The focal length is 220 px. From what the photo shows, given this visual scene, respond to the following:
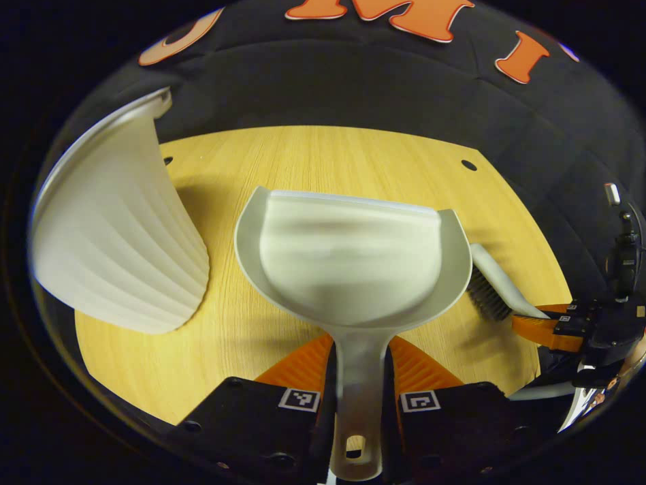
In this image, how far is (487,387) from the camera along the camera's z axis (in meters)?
0.049

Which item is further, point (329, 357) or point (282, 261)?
point (282, 261)

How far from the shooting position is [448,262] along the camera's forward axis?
6.16 inches

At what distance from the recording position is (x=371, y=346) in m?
0.105

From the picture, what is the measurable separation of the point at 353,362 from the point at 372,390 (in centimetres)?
2.1

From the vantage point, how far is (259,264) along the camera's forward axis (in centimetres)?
15.9

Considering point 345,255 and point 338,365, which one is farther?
point 345,255

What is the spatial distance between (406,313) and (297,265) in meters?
0.092

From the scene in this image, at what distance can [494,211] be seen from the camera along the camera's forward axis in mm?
316

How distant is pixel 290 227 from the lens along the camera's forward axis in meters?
0.178

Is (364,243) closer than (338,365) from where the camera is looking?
No

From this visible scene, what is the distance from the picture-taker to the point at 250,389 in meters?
0.065

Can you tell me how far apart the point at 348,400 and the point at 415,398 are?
0.038 m

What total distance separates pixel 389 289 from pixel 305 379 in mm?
103

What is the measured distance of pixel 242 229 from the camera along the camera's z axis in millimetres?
151

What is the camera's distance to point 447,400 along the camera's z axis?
0.049 meters

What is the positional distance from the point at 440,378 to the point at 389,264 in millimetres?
112

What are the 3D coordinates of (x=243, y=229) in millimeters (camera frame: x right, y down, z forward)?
(-59, -11, 152)

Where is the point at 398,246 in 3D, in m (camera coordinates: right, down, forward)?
(0.064, 0.004, 0.176)

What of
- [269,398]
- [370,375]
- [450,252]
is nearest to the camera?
[269,398]

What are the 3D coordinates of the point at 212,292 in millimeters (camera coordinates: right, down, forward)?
(-126, 62, 218)

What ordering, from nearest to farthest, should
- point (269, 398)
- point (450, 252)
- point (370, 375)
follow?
point (269, 398)
point (370, 375)
point (450, 252)

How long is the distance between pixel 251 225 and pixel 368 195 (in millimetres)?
200
